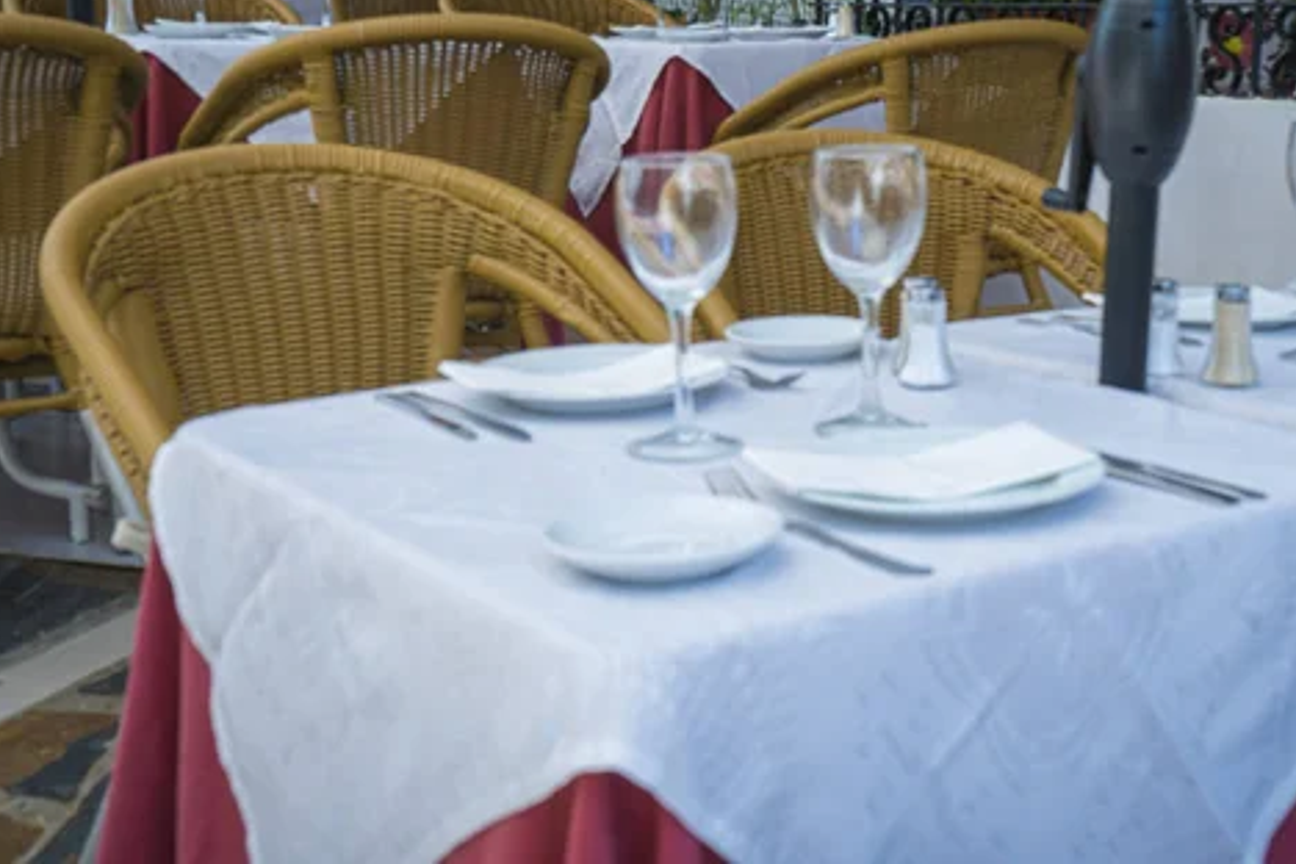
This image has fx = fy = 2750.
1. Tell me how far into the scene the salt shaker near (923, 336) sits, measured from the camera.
~1848 mm
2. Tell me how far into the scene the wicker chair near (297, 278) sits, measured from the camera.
~2299 mm
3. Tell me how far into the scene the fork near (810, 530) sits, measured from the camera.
~1518 mm
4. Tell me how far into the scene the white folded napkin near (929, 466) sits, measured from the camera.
~1601 mm
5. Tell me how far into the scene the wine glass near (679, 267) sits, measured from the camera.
~1668 mm
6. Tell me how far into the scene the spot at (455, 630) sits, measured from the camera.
~1425 mm
